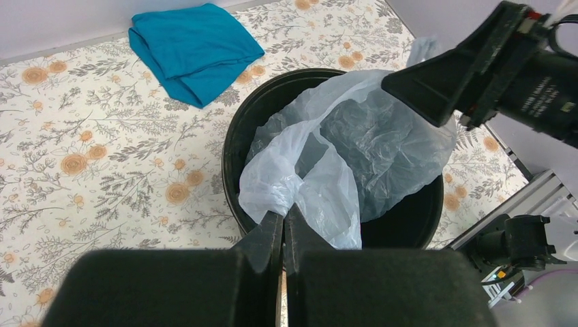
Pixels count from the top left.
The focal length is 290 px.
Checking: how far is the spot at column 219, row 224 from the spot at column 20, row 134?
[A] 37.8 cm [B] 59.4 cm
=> [A] 37.8 cm
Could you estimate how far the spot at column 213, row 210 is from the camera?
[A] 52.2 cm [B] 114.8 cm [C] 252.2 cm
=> [A] 52.2 cm
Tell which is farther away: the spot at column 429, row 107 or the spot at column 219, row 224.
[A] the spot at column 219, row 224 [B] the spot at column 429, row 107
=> [A] the spot at column 219, row 224
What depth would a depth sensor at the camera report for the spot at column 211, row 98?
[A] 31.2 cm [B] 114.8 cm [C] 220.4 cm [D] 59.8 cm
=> [D] 59.8 cm
